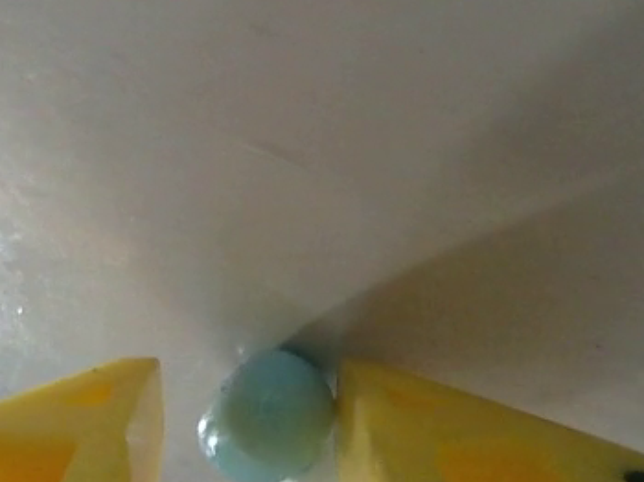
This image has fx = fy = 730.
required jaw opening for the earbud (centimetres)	1.8
